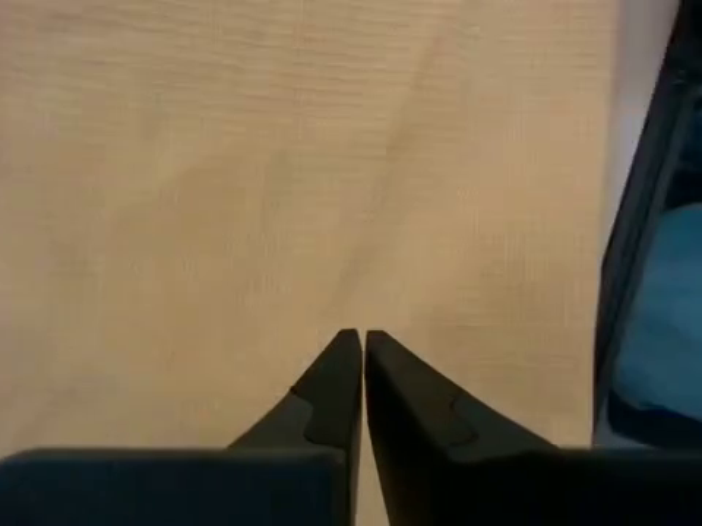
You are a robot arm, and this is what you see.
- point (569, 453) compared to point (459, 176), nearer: point (569, 453)
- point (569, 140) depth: 20 centimetres
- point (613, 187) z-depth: 20 centimetres
